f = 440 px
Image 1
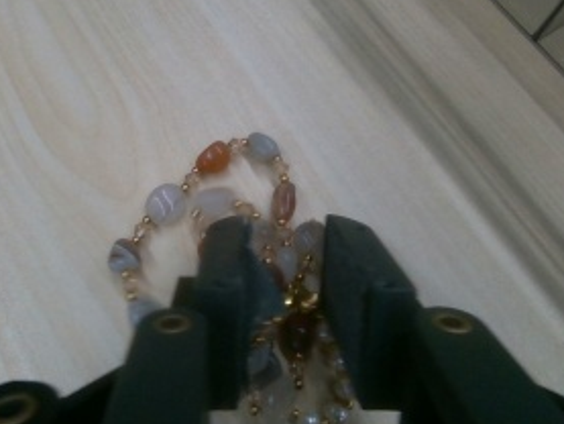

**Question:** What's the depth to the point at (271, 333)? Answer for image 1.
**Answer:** 9.0 cm

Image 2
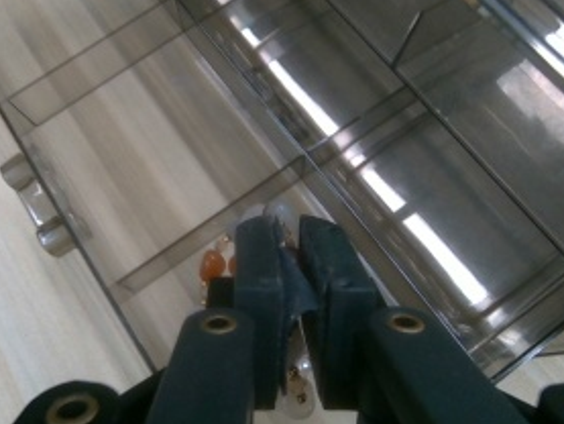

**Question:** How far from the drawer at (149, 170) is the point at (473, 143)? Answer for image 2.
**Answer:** 12.0 cm

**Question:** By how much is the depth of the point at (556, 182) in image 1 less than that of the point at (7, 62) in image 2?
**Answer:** 6.1 cm

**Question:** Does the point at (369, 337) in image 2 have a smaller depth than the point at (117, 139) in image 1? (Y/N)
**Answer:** Y

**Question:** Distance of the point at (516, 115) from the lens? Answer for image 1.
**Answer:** 13.2 cm

